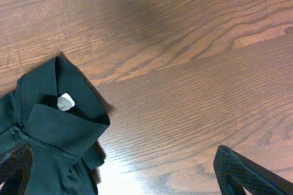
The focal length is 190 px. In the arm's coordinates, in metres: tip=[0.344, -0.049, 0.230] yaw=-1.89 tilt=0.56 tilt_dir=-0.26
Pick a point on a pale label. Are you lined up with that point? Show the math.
Pale label: pixel (64, 102)
Spot straight below the gripper: (129, 128)
Offset right in the image: about -0.111 m
Offset up in the image: about 0.046 m
Image right, in the arm's axes = (cos(yaw), sin(yaw)) = (cos(-1.89), sin(-1.89)) = (-0.314, -0.949)
Image up, in the arm's axes = (-sin(yaw), cos(yaw)) = (0.949, -0.314)
Move = offset right * image right + offset up * image up = -0.111 * (-0.314, -0.949) + 0.046 * (0.949, -0.314) = (0.079, 0.091) m
Target = tip + move = (0.344, -0.049) + (0.079, 0.091) = (0.423, 0.042) m
Distance to move = sqrt(0.079^2 + 0.091^2) = 0.121 m
Lined up (within 0.02 m)? 0.121 >= 0.02, so no
